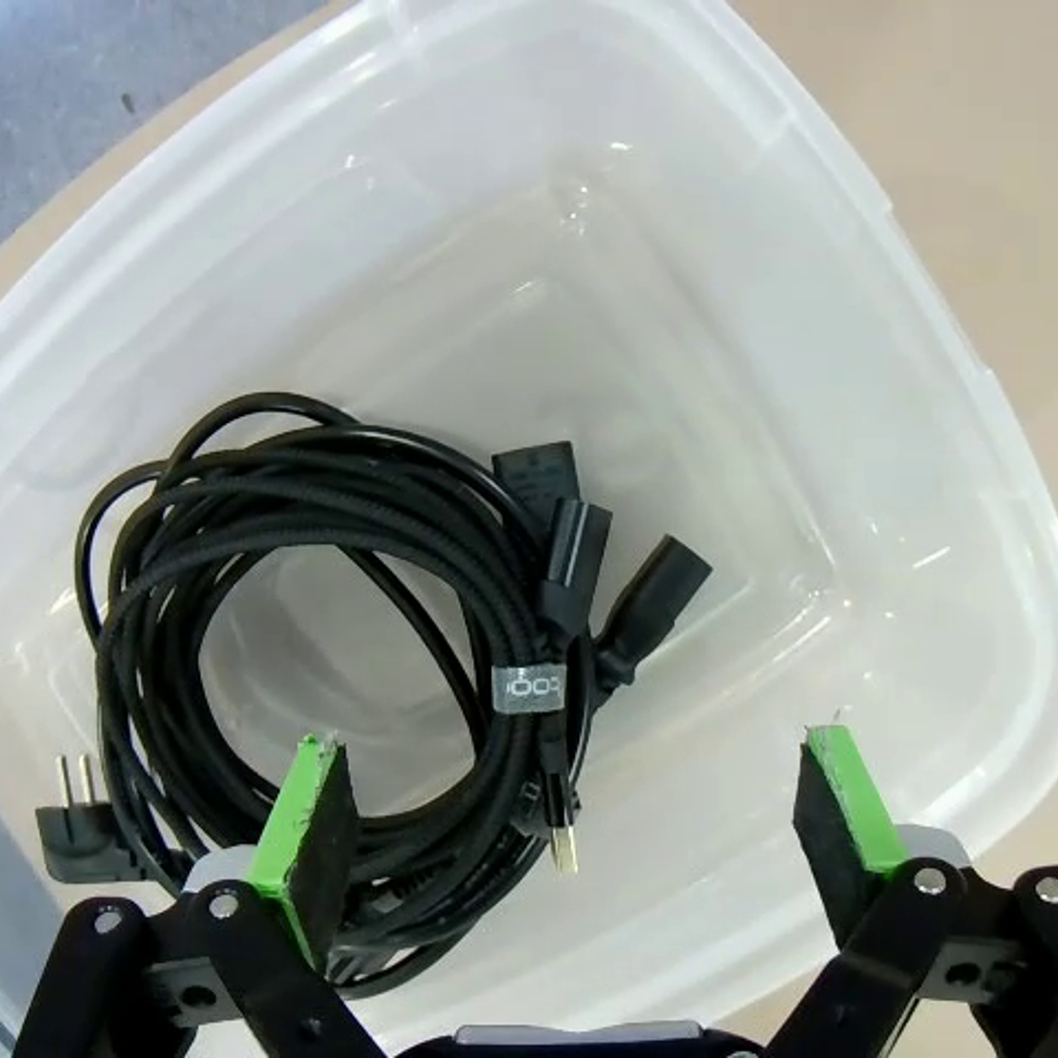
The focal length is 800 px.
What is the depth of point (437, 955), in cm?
19.8
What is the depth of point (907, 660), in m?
0.258
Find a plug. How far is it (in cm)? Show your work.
Position in the image: (646, 611)
Edge pixels: (600, 679), (688, 550)
Size in pixels = √((688 − 600)² + (679 − 550)²) = 156 px
True size ≈ 4.3 cm
Distance = focal length × true size ÷ size in pixels = 800 × 4.3 ÷ 156 = 22.1 cm
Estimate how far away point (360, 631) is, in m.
0.249
